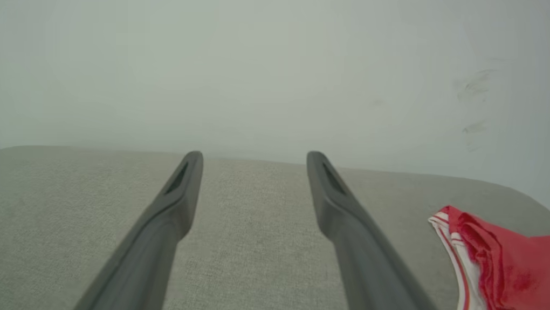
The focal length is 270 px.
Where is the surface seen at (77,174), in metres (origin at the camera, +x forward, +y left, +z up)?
(0.430, 0.346, -0.034)

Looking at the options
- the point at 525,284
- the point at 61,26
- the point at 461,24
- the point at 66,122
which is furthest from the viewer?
the point at 66,122

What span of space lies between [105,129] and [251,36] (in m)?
0.514

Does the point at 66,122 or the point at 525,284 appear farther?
the point at 66,122

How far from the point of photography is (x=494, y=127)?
0.582m

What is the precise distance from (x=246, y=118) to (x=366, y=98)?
0.282 metres

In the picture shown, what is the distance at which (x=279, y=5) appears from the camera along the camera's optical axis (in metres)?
0.537

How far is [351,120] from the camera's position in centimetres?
62.4

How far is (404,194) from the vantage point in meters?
0.401

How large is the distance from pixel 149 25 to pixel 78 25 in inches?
8.22

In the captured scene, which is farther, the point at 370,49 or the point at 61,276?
the point at 370,49

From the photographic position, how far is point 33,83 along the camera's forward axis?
2.331 ft

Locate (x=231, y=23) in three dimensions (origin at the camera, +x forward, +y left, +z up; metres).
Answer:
(0.565, 0.096, 0.291)

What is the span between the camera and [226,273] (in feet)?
0.860

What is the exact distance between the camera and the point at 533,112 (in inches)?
21.91

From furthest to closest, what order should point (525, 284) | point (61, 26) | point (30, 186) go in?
1. point (61, 26)
2. point (30, 186)
3. point (525, 284)

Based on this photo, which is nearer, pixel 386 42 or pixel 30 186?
pixel 30 186

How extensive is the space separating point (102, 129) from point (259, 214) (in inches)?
25.64

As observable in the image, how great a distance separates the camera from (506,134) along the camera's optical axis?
0.585 metres

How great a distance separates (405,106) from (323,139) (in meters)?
0.188

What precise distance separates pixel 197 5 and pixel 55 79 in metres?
0.494

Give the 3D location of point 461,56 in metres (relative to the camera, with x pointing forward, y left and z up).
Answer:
(0.532, -0.367, 0.193)

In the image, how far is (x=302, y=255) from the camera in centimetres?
28.6
